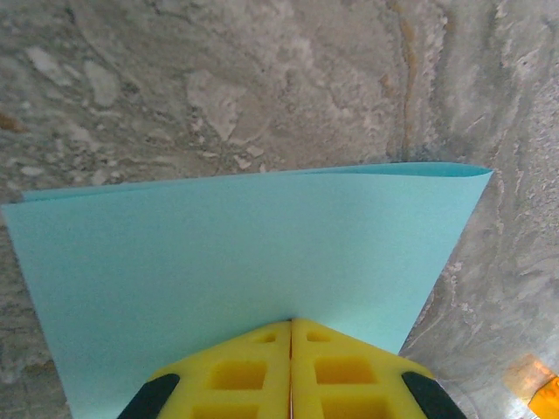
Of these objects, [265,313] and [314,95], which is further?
[265,313]

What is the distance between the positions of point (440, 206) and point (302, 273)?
4.1 centimetres

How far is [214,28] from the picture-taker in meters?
0.047

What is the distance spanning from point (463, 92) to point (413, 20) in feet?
0.078

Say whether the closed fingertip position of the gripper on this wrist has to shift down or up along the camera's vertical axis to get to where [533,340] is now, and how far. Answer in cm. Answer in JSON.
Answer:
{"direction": "down", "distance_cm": 5.2}

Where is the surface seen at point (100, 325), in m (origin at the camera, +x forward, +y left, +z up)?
(0.064, 0.035, -0.022)

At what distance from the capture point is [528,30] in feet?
0.245

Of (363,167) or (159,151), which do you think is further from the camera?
(363,167)

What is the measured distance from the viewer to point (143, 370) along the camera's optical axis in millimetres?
75

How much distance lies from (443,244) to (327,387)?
6.0cm

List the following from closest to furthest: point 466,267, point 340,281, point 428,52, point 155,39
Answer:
point 155,39
point 428,52
point 340,281
point 466,267

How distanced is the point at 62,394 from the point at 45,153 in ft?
0.172

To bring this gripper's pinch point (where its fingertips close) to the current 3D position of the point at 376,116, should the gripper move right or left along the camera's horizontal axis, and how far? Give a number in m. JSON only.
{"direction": "right", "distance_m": 0.017}

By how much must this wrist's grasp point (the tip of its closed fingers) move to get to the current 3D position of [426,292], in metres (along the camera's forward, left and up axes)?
(0.018, -0.045, 0.008)

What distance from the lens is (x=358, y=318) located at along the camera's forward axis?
0.101 m

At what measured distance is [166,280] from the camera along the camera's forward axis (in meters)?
0.065

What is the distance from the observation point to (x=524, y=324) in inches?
7.69

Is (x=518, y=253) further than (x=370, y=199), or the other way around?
(x=518, y=253)

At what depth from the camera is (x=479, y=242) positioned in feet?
0.382

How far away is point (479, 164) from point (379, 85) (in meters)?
0.047

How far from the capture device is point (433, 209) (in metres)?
0.088

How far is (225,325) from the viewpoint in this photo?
0.079 metres

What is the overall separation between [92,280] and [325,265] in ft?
0.161

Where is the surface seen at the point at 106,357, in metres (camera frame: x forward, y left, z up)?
(0.069, 0.036, -0.030)

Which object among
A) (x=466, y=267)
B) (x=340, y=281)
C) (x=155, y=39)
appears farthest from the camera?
(x=466, y=267)

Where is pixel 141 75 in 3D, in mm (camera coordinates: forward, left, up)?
(46, 19, 18)

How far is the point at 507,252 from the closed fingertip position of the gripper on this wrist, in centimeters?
9.6
